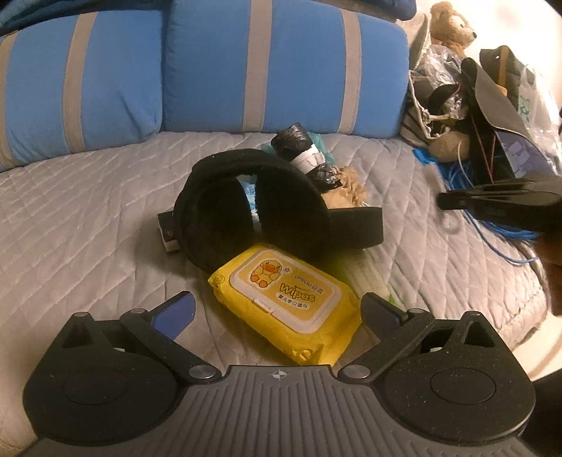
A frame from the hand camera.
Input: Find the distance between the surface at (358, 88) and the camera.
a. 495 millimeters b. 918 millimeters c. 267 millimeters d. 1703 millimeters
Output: a
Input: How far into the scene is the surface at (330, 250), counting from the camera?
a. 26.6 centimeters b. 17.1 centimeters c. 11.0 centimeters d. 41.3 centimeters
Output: a
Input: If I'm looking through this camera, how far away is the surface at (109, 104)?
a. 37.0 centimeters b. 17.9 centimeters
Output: a
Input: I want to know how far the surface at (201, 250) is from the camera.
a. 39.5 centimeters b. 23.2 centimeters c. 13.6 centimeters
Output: b
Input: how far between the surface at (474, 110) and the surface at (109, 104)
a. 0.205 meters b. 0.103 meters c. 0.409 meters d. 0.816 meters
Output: d
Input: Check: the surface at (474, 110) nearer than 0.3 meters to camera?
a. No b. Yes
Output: a
